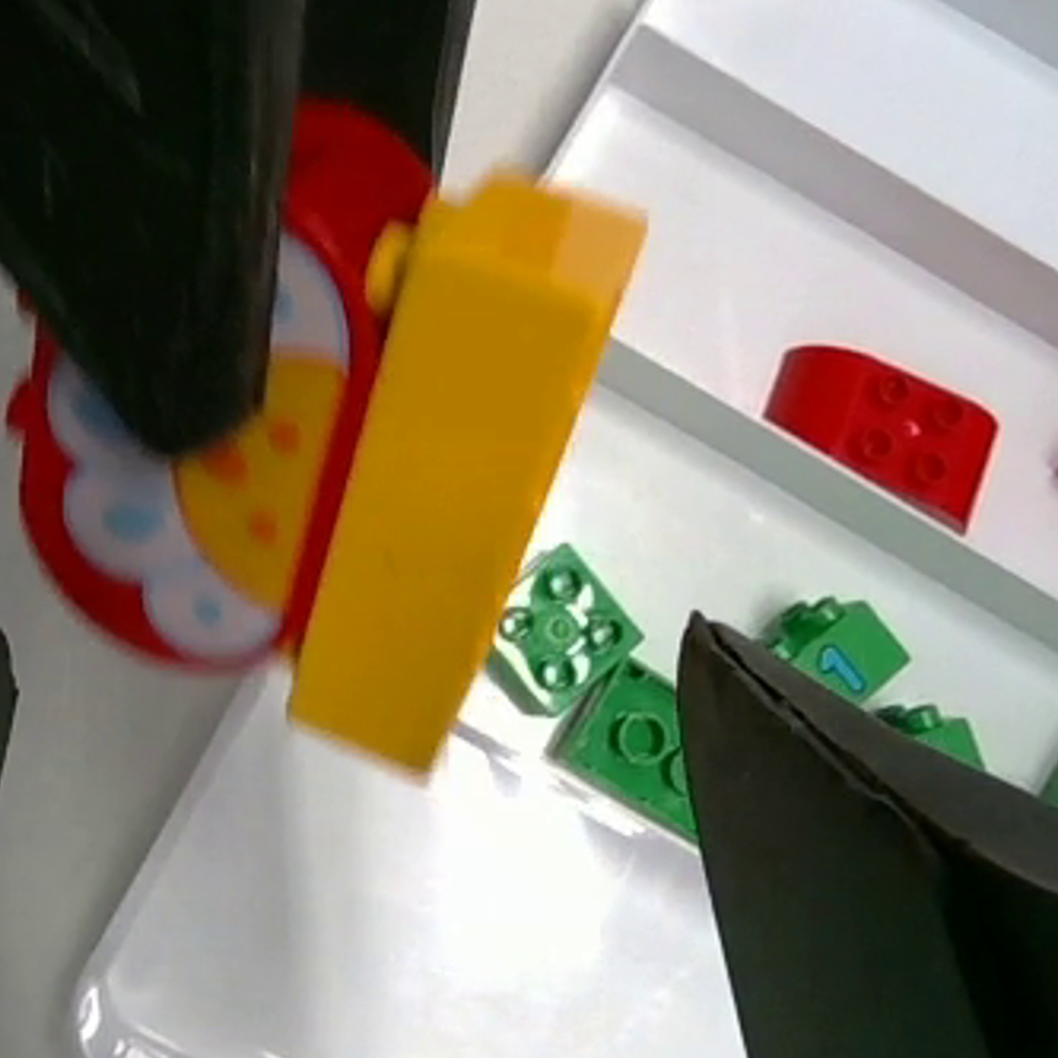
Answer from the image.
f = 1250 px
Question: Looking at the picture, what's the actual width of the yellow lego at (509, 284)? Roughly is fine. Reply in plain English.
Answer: About 2 centimetres.

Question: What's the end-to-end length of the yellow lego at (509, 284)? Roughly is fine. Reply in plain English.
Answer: Estimated 7 centimetres.

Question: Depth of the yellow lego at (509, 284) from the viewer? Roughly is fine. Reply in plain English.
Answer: It's about 12 centimetres away.

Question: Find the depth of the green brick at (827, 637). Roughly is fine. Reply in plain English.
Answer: Around 31 centimetres.

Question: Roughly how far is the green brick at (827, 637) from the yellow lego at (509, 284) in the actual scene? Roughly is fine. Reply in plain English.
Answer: Around 21 centimetres, point to point.

